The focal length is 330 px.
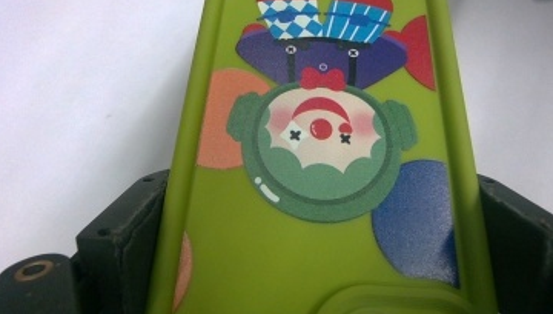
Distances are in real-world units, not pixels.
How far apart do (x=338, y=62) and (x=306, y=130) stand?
21 millimetres

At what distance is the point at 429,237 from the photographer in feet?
0.228

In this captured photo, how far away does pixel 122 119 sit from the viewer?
6.79 inches

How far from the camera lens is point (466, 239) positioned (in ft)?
0.225

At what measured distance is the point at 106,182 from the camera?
0.160 meters

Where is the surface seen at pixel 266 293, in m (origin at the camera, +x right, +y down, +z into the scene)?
(-0.002, 0.028, 0.067)

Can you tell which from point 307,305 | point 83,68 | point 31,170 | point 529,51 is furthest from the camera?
point 529,51

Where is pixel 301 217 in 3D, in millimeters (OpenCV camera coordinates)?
(6, 13, 72)

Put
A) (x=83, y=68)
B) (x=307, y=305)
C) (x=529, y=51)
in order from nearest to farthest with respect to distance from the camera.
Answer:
1. (x=307, y=305)
2. (x=83, y=68)
3. (x=529, y=51)

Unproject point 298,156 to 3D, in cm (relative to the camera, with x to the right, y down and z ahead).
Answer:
(0.5, 0.0, 7.7)

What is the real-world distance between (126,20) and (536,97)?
0.795 feet

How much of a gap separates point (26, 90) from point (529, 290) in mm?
220

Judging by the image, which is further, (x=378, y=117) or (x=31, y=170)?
(x=31, y=170)

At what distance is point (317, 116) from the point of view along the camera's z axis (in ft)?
0.263

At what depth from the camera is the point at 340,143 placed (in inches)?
3.05

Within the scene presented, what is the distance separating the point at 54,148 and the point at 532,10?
0.295 metres

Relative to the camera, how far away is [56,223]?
15.2 centimetres

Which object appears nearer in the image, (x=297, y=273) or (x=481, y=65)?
(x=297, y=273)

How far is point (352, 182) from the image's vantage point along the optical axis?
7.4 centimetres

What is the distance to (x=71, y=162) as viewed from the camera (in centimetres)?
16.3

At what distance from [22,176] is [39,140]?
0.019 m

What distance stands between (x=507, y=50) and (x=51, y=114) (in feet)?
0.860

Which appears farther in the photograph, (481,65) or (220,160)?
(481,65)
